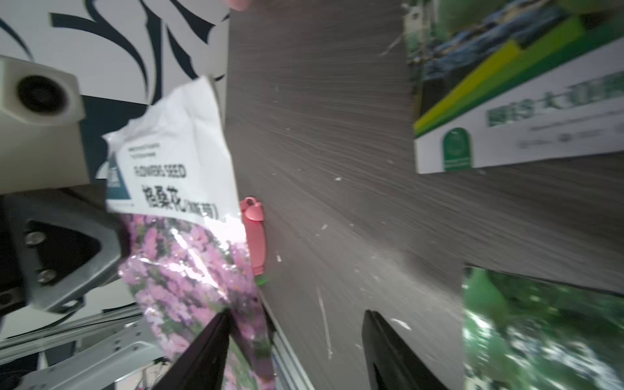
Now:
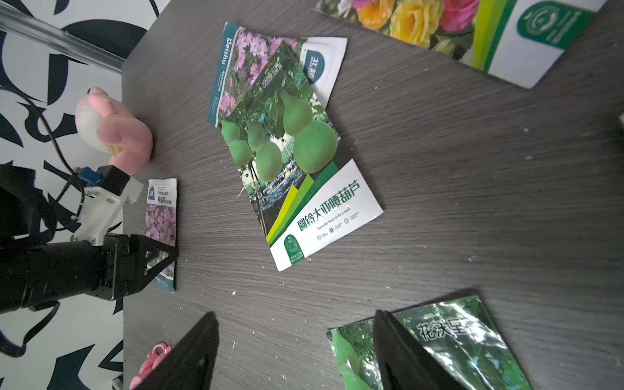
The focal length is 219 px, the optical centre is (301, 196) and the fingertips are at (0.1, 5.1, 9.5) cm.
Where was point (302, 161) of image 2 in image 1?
out of view
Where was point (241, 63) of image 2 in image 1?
out of view
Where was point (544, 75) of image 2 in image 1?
out of view
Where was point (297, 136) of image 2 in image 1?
out of view
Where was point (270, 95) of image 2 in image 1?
out of view
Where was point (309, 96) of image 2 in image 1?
out of view
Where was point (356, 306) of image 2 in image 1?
[544, 261]
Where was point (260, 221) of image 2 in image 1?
[413, 97]
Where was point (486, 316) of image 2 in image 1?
out of view
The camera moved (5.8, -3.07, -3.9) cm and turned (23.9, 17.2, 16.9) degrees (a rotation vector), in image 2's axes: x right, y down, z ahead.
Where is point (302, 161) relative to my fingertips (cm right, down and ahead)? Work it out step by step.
Match in image 1: out of view, so can't triangulate
Depth: about 19.7 cm
Right of the camera = (x - centre x) * depth / focal length = (302 - 301) * 19.7 / 219 = 0.1 cm
Down from the camera = (y - centre y) * depth / focal length = (161 - 196) * 19.7 / 219 = -3.1 cm
From the fingertips = (right, down, depth) - fingertips = (0.1, -3.1, 19.7) - (0.1, 5.1, 9.5) = (0.0, -8.2, 10.2) cm
Between the fingers? no
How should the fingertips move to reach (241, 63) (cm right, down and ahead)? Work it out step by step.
Match in image 1: out of view, so can't triangulate
Depth: about 25.0 cm
Right of the camera: about -6.8 cm
Down from the camera: about -14.3 cm
From the fingertips = (right, down, depth) - fingertips = (-6.8, -14.3, 25.0) - (0.1, 5.1, 9.5) = (-6.9, -19.4, 15.5) cm
Between the fingers? no
